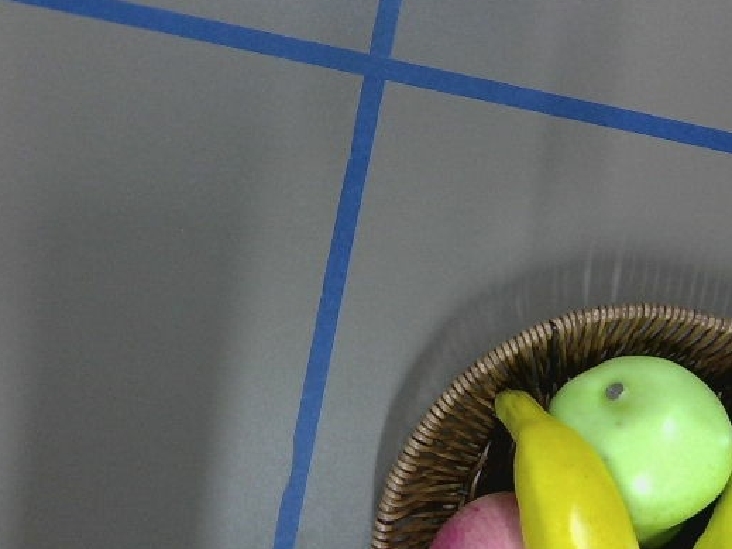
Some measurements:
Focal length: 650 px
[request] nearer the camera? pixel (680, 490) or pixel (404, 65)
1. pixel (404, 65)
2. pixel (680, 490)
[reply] 2
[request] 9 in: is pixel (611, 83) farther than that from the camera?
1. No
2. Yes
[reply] 2
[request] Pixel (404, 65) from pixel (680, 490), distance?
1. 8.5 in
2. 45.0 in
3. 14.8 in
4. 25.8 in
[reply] 1
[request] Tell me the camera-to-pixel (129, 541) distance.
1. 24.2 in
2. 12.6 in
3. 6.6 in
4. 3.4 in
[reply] 2
